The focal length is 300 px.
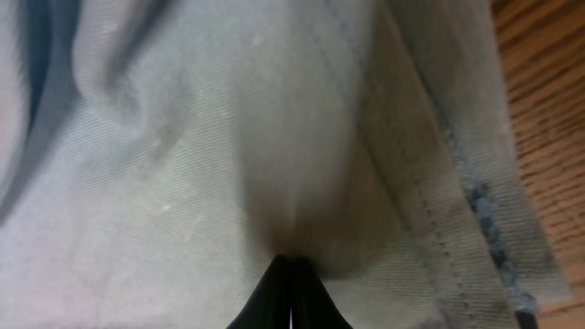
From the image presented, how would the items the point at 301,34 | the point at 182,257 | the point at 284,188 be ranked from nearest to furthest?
the point at 301,34 < the point at 284,188 < the point at 182,257

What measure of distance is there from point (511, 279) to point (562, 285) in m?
0.015

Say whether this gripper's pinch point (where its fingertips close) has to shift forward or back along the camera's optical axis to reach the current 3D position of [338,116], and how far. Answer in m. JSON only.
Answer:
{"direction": "back", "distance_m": 0.021}

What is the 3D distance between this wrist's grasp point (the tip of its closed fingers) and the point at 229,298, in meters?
0.034

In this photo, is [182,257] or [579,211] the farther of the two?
[182,257]

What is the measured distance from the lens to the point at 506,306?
0.090 meters

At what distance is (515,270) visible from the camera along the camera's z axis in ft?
0.279

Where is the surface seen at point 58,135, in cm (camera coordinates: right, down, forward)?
(-7.5, -0.9, 9.5)

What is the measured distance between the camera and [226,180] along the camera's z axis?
0.090 meters

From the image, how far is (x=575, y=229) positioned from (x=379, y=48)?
0.072 meters

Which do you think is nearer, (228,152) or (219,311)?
(228,152)

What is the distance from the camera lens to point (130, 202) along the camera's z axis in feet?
0.339

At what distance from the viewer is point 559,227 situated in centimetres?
7.8

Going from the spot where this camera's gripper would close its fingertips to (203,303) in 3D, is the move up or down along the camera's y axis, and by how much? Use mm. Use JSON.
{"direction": "down", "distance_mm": 22}

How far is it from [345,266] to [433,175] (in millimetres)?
39

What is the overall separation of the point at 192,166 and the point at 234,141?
0.017 meters

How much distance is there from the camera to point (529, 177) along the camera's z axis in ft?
0.241

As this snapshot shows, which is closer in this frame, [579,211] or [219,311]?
[579,211]

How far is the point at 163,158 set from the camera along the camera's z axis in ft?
0.297

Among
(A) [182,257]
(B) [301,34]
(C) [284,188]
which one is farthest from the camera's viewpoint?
(A) [182,257]

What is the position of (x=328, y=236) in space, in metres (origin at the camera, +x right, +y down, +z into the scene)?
(0.012, 0.022, 0.090)

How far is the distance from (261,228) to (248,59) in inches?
2.04

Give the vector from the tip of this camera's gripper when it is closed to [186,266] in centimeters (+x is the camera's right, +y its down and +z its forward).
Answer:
(-3.9, 0.4, 1.7)

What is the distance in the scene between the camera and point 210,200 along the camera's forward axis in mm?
95

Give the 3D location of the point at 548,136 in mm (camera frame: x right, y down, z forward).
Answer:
(60, -6, 68)

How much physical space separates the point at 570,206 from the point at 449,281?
0.037m

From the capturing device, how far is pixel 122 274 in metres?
0.127
